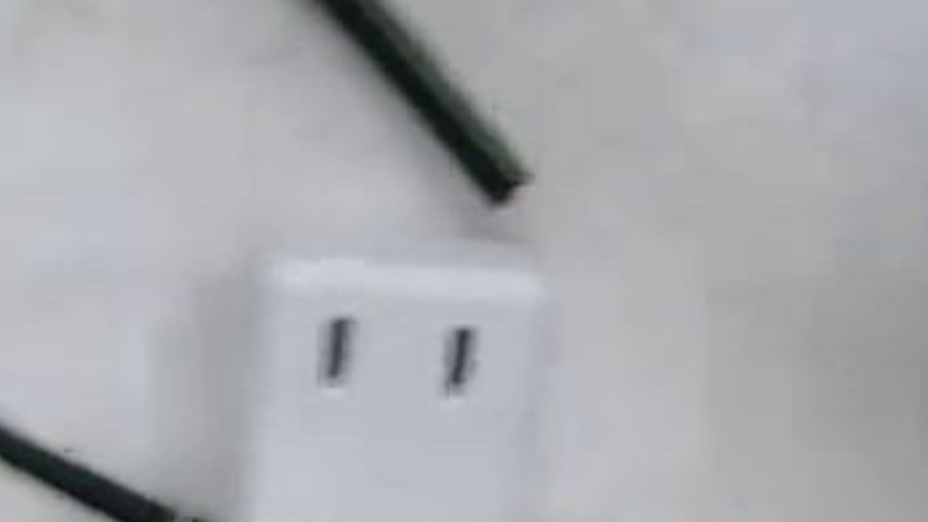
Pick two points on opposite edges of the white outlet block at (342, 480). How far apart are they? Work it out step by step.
Real size ≈ 3.0 cm
Opposite edges: (245, 472), (522, 497)
Apparent size = √((522 − 245)² + (497 − 472)²) = 278 px
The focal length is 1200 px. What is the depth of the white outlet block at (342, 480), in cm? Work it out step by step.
Distance = focal length × real size ÷ apparent size = 1200 × 3.0 ÷ 278 = 12.9 cm
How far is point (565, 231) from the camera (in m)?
0.132
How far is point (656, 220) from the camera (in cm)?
13.0
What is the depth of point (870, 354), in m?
0.133
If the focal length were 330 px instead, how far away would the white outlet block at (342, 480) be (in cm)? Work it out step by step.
Distance = focal length × real size ÷ apparent size = 330 × 3.0 ÷ 278 = 3.6 cm
